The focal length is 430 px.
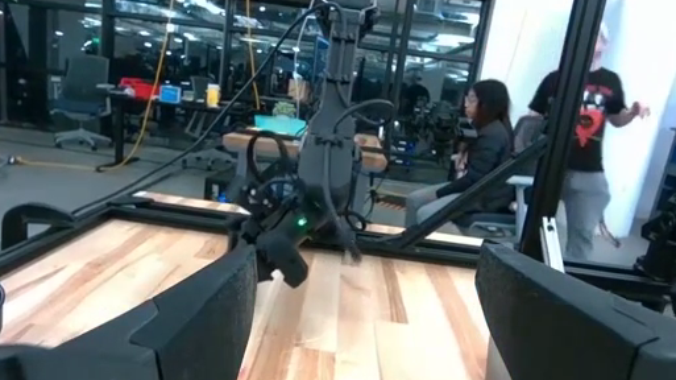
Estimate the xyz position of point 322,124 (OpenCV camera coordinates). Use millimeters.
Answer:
(-18, -75, 487)

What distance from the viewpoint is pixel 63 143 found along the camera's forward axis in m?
4.678

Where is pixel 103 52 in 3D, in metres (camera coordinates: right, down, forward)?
(-2.572, -1.510, 4.554)

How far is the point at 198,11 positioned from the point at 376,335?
472.3cm

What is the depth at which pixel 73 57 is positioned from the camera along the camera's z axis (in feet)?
14.383

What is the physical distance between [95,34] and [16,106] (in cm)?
124.8

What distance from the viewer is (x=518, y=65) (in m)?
4.433

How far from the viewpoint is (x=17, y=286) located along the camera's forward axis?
484 mm

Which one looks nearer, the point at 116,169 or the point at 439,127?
the point at 439,127

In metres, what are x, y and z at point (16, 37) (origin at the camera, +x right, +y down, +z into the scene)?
(-3.519, -1.666, 4.497)

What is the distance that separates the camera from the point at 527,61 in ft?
14.366

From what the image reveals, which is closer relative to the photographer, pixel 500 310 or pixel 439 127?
pixel 500 310

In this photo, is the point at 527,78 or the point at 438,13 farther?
the point at 438,13

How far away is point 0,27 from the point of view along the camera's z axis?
175.52 inches

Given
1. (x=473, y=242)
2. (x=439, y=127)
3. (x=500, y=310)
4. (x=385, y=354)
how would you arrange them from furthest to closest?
(x=439, y=127) → (x=473, y=242) → (x=385, y=354) → (x=500, y=310)

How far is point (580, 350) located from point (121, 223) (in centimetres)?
78.3

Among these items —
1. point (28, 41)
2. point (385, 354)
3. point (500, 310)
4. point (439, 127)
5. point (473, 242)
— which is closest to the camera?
point (500, 310)

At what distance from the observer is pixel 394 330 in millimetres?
522

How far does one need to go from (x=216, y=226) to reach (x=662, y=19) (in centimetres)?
454.5

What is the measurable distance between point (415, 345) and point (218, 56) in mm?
4555

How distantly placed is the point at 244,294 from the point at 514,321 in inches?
2.25

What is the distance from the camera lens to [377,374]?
17.04 inches

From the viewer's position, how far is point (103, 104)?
442.4 cm
